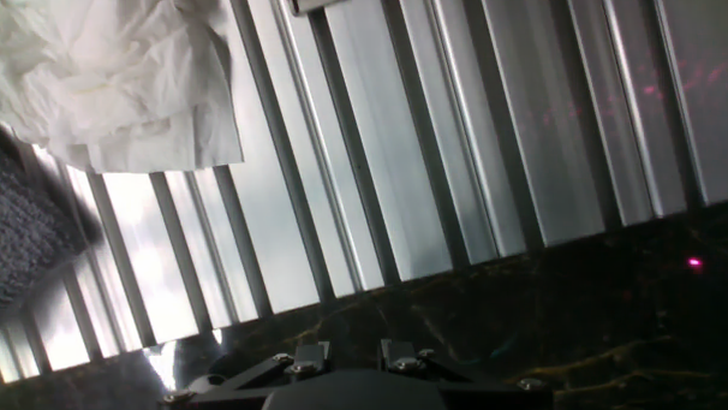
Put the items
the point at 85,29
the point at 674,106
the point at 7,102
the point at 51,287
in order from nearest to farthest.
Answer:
the point at 674,106, the point at 85,29, the point at 7,102, the point at 51,287

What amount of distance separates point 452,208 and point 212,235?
142mm

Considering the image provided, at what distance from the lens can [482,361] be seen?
301mm

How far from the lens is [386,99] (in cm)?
29.2

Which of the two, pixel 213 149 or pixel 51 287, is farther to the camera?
pixel 51 287

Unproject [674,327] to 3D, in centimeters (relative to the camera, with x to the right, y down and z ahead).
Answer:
(15.9, 6.3, 28.0)

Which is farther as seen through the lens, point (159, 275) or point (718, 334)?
point (159, 275)

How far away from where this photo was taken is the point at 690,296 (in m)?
0.276

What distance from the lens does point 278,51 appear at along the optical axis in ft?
0.980

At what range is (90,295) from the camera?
0.343m

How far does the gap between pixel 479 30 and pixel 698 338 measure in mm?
193

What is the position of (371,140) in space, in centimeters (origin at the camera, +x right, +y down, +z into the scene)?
(0.4, -3.6, 29.7)

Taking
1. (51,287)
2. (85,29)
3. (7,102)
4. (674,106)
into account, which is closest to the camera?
(674,106)

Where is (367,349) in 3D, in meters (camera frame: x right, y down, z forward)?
(0.002, 0.083, 0.312)

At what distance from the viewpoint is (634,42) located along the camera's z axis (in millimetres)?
266

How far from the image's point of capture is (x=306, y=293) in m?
0.316

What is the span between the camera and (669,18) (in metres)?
0.262

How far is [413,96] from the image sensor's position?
0.290 metres

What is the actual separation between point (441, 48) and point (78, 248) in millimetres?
240

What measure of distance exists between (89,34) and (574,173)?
0.264 m

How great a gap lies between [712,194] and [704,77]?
2.25 inches

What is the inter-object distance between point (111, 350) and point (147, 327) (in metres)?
0.031

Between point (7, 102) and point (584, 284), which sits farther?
point (7, 102)
